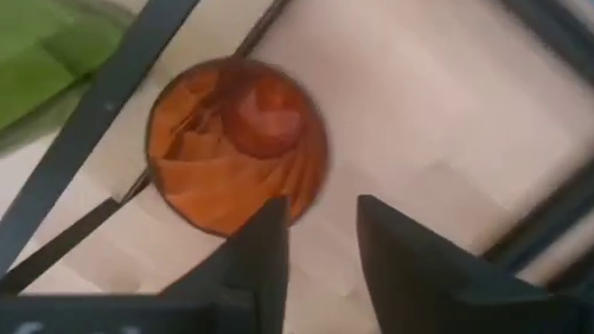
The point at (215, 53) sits 22.3 cm from the camera.
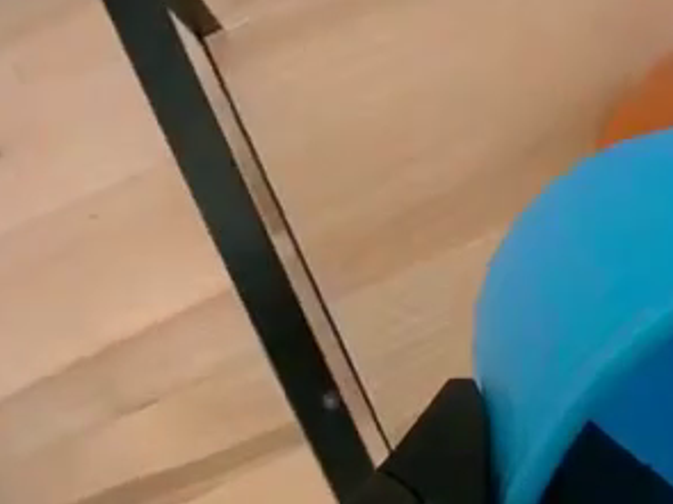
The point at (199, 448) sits 34.2 cm from the camera.
